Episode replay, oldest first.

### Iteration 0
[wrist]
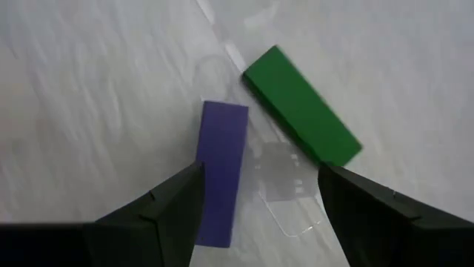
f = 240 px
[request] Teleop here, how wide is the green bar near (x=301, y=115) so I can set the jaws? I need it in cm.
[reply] 2.5 centimetres

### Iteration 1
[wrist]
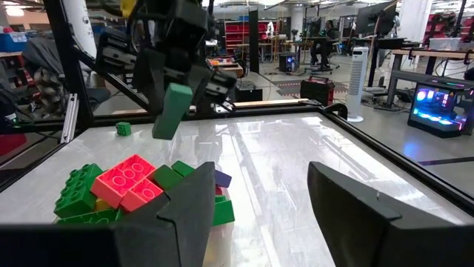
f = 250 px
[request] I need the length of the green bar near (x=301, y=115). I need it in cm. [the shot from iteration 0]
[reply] 7.7 centimetres
